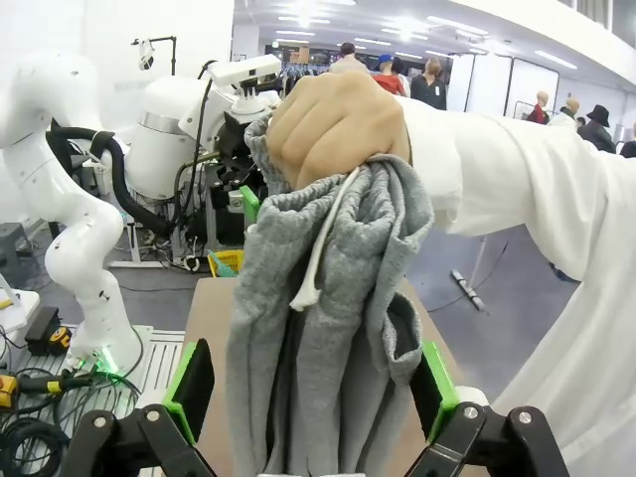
Estimate the true distance between pixel (212,55) and pixel (468,261).
3.34 m
Looking at this photo, what's the depth of pixel (159,262)?
2.45 m
Depth to pixel (212,55), please.
3.40 m
Work out how far pixel (533,264) is from pixel (448,300).
1.25 m
Can you see whether pixel (448,300) or pixel (202,30) is farther from the camera?
pixel (202,30)
Can you estimate how far pixel (202,30) is from pixel (430,241)?
3.24 m
